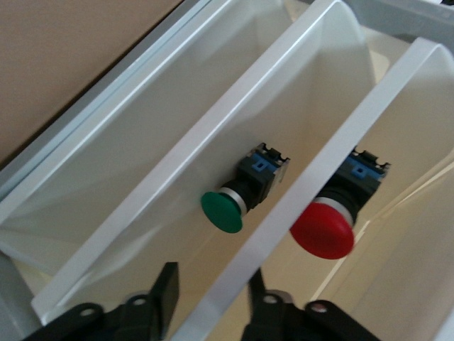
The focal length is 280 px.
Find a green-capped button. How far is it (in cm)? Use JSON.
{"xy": [221, 209], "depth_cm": 20.7}
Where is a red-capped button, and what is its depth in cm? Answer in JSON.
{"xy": [320, 230], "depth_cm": 16.9}
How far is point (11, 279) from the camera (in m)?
0.154
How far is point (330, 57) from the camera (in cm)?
21.1
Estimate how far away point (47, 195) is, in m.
0.173
